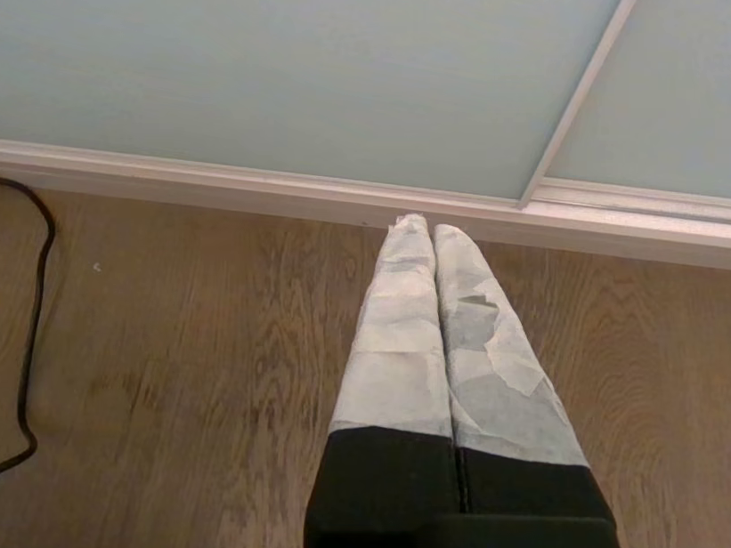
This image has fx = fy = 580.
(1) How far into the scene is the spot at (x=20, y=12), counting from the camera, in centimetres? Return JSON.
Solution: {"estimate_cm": 52.4}
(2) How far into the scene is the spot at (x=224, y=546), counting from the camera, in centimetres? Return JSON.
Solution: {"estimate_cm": 61.9}
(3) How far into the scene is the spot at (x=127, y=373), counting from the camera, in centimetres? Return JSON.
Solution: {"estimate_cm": 69.2}
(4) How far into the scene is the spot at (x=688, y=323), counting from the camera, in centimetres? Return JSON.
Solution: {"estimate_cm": 74.7}
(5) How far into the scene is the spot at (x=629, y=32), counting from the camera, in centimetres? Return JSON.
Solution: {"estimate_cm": 46.1}
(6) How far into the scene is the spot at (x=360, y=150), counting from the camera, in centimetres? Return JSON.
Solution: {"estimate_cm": 66.4}
